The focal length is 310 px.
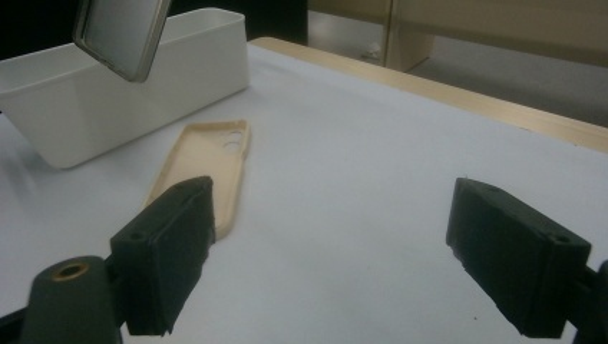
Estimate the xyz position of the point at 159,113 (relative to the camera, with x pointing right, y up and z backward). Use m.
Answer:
(-0.171, 0.068, -0.369)

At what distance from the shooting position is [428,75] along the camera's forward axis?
201.8 centimetres

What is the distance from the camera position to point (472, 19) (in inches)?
57.64

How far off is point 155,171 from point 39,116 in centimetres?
11.0

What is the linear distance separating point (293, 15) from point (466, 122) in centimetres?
121.3

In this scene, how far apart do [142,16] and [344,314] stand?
0.26 m

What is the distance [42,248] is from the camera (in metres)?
0.25

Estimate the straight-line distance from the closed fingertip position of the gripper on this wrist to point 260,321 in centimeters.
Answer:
13.3

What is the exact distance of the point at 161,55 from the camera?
34.0 centimetres

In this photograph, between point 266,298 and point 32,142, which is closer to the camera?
point 266,298

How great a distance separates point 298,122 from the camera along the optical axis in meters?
0.38

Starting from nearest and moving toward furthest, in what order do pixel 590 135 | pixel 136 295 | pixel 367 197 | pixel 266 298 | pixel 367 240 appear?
pixel 136 295 < pixel 266 298 < pixel 367 240 < pixel 367 197 < pixel 590 135

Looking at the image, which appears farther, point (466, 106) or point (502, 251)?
point (466, 106)

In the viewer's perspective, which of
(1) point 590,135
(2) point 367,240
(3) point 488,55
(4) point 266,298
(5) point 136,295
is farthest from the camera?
(3) point 488,55

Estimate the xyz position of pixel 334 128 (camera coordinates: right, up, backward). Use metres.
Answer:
(0.036, 0.051, -0.366)

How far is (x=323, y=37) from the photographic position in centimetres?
257.9

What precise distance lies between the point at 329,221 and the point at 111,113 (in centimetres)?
25.8

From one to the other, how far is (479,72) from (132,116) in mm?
2207

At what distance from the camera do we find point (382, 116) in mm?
381

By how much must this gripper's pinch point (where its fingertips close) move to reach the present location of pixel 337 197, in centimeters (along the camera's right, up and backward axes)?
(2.2, -1.7, -17.0)

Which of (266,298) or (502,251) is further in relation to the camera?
(266,298)

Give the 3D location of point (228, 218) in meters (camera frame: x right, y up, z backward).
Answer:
(-0.063, -0.039, -0.261)

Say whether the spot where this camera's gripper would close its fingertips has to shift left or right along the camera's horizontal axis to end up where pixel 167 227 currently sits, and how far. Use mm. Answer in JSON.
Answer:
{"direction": "left", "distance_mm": 39}

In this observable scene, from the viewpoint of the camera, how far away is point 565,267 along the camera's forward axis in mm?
62

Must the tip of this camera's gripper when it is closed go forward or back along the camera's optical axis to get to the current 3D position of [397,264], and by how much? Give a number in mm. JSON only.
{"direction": "forward", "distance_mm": 115}

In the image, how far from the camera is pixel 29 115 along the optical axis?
28.1 cm

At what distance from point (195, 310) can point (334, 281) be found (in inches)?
3.81
